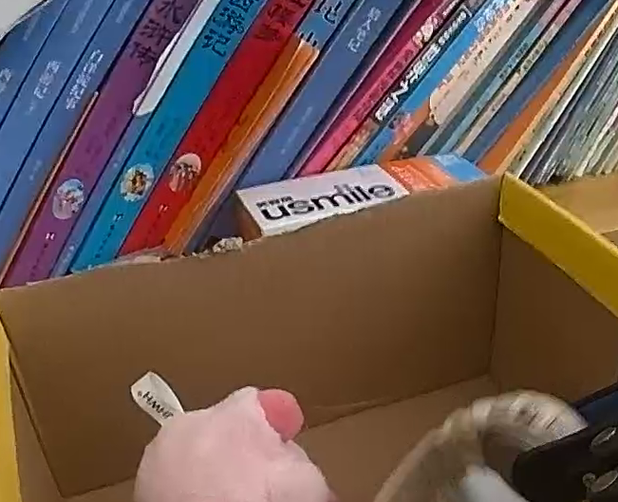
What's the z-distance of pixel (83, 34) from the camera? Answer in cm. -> Maybe 34.9 centimetres.
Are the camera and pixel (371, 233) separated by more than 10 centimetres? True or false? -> true
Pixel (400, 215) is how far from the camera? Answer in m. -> It's about 0.307 metres away.
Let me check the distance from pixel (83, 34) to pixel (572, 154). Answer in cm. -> Around 33.8 centimetres.
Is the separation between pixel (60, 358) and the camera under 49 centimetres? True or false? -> true
